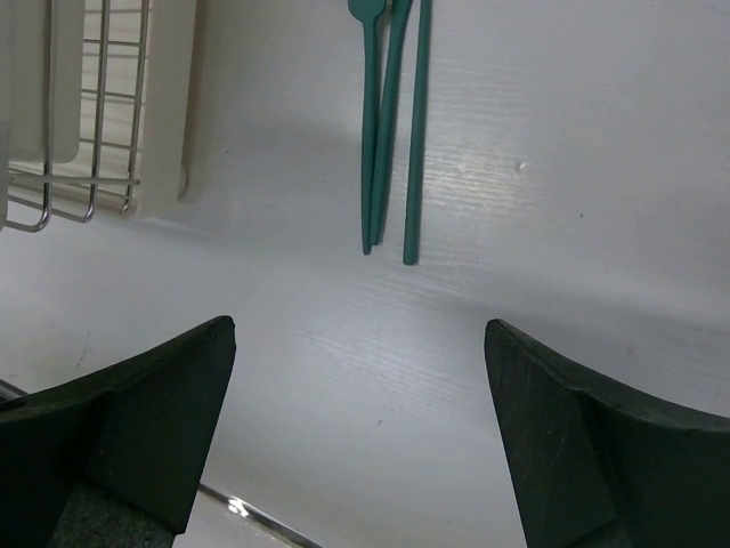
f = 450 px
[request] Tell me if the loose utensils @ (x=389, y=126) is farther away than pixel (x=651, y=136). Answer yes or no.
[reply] yes
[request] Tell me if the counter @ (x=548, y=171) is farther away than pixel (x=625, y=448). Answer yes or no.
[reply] yes
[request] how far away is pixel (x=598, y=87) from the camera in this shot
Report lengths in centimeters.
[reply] About 21.4 cm from the camera.
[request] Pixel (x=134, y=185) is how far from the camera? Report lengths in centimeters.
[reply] About 27.6 cm from the camera.
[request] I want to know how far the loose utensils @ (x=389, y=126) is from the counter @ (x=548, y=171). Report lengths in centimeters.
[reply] Roughly 9.1 cm.
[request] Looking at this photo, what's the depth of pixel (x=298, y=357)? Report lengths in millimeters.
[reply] Somewhere near 304 mm.
